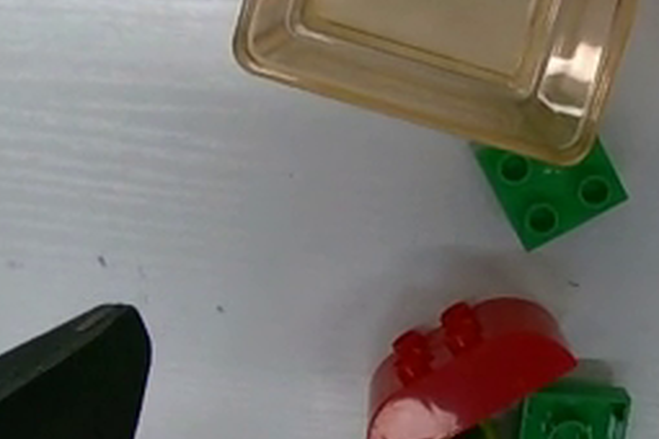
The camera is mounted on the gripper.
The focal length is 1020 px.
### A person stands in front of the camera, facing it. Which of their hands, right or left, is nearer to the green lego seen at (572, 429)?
left

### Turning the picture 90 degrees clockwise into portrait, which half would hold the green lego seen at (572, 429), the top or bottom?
bottom

